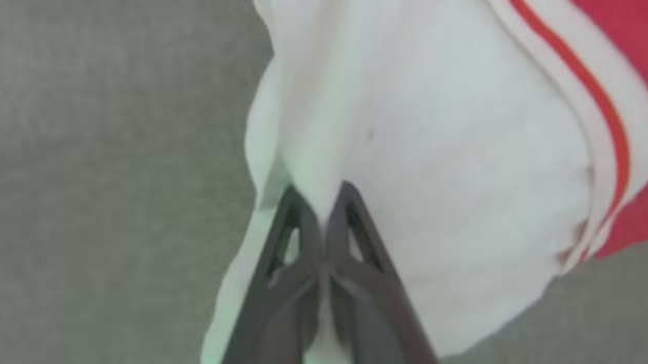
Tell me whether the surface at (77, 271) is closer to the camera than the surface at (557, 78).
Answer: No
Tell me the distance between the camera and the surface at (149, 320). Answer in centimeters. Just the number.
Answer: 19
how far away is the surface at (102, 167) from the camera in this shot
Answer in centimeters. Just the number.
Answer: 18
Can you tell how far the surface at (2, 6) is from the camera (centimeters)? Just the number.
Answer: 17
In the actual world, the surface at (2, 6) is how far from the surface at (102, 167) (centimeters)? Just the number.
Answer: 7
hey which is further back, the surface at (543, 54) or the surface at (545, 340)
Answer: surface at (545, 340)
Measure the surface at (77, 271) to the surface at (149, 320), straight line. Answer in centimeters. Just the number.
Answer: 3
